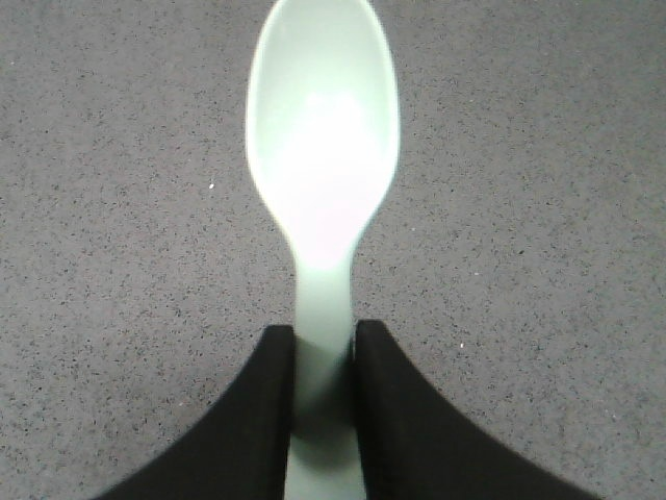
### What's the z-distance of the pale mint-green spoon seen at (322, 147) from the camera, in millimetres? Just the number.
103

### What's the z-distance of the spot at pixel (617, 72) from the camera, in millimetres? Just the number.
626

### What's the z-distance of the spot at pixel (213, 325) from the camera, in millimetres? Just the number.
435

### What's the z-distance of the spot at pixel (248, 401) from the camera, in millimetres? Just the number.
84

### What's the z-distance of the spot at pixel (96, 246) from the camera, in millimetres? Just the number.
460

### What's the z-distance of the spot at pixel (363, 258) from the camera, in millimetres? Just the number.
478

